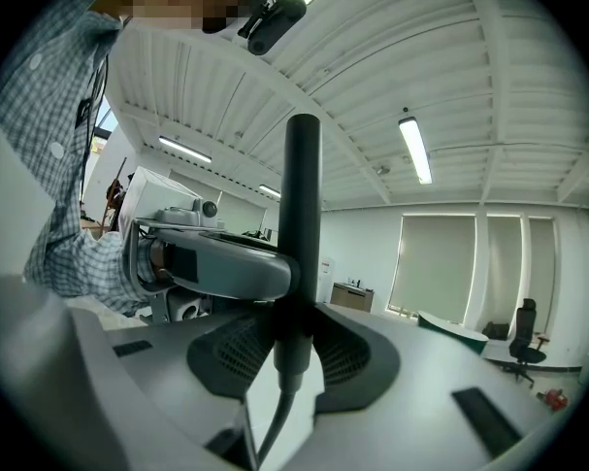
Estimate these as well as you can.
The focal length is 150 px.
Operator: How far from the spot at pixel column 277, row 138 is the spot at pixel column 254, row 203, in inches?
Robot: 123.0 inches
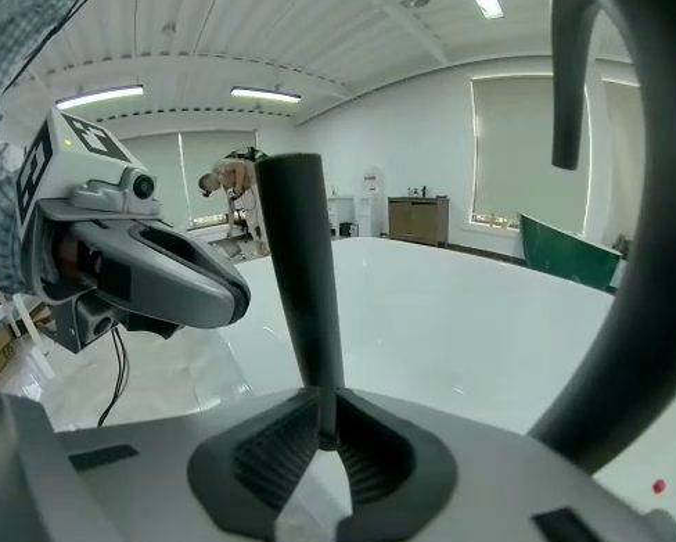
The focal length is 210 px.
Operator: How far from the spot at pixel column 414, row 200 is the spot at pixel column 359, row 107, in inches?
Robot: 91.9 inches
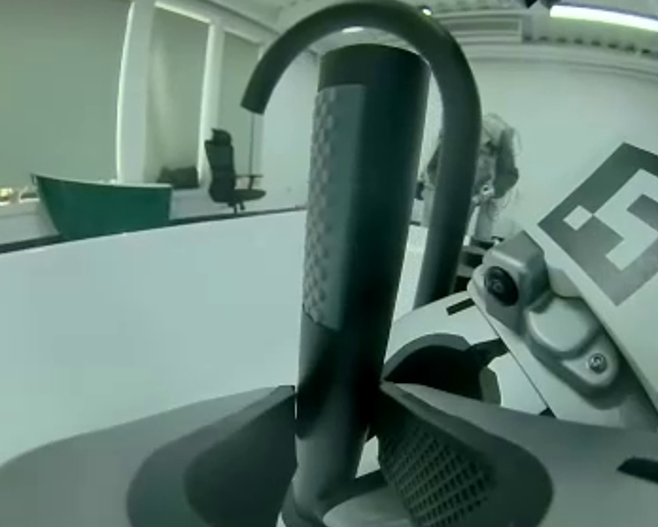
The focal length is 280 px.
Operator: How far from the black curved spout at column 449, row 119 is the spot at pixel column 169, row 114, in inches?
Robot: 145.2 inches
